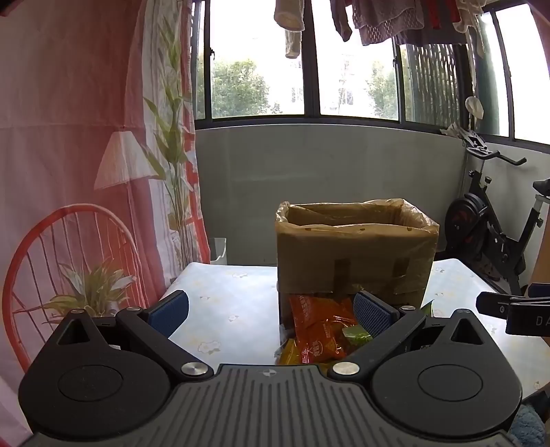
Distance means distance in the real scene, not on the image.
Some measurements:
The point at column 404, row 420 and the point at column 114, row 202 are 568mm apart.
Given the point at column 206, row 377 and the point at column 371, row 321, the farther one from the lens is the point at column 371, row 321.
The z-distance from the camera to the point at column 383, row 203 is 576mm.
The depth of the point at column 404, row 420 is 38mm.
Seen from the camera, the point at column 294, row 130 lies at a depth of 1552mm.
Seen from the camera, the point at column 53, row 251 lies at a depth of 298mm.
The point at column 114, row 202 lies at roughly 469mm from the camera.
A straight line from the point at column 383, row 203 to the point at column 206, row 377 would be 603mm long.
